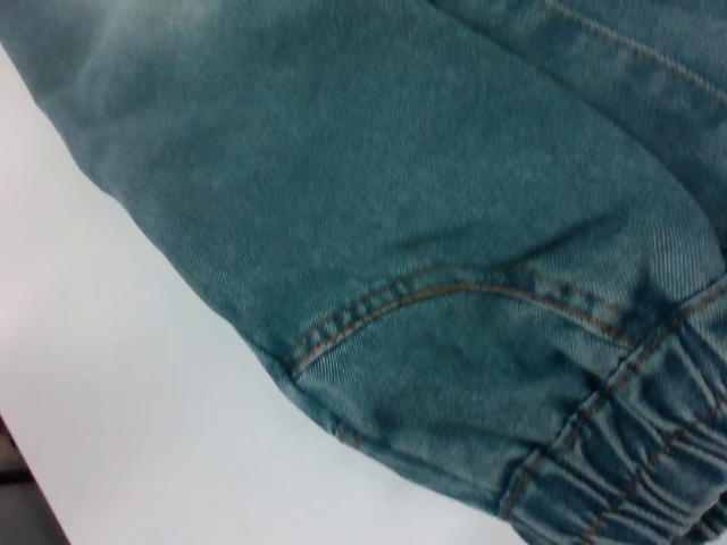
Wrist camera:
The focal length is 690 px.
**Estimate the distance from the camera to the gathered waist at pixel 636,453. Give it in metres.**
The camera's distance to the gathered waist at pixel 636,453 comes out to 0.206 m.

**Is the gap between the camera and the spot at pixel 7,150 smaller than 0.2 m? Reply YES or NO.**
NO

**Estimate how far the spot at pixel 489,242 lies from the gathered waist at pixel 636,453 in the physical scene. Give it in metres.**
Going straight from the gathered waist at pixel 636,453 to the spot at pixel 489,242 covers 0.078 m.

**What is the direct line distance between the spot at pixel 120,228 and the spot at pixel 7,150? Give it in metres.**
The distance from the spot at pixel 120,228 to the spot at pixel 7,150 is 0.078 m.

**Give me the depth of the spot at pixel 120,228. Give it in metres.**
The z-distance from the camera to the spot at pixel 120,228 is 0.295 m.

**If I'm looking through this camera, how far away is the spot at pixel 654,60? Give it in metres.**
The spot at pixel 654,60 appears at a camera distance of 0.216 m.

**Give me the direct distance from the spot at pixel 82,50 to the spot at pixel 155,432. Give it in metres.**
The spot at pixel 155,432 lies at a distance from the spot at pixel 82,50 of about 0.172 m.

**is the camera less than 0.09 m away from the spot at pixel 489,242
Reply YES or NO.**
NO

